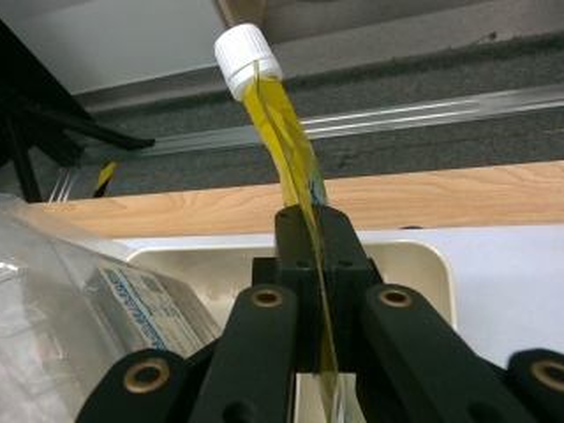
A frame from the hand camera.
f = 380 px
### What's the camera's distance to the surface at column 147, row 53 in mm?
1380 millimeters

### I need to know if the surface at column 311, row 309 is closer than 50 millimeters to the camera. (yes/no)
no

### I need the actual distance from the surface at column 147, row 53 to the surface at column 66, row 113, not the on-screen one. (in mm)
363 millimeters

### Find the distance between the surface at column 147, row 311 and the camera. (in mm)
197 millimeters

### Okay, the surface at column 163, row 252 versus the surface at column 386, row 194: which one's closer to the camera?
the surface at column 163, row 252

